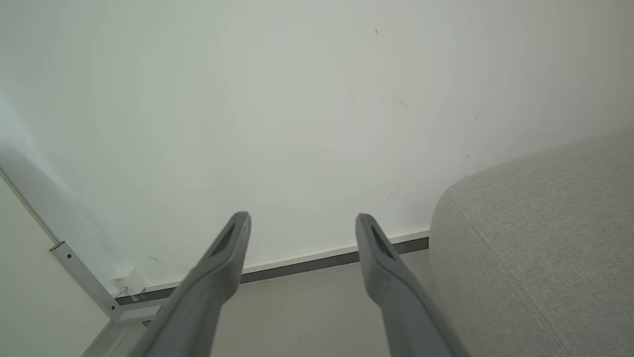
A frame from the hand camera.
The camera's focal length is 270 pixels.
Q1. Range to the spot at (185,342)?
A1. 58 mm

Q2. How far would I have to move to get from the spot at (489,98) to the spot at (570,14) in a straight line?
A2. 206 mm

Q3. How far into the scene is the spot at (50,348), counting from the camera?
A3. 621 mm

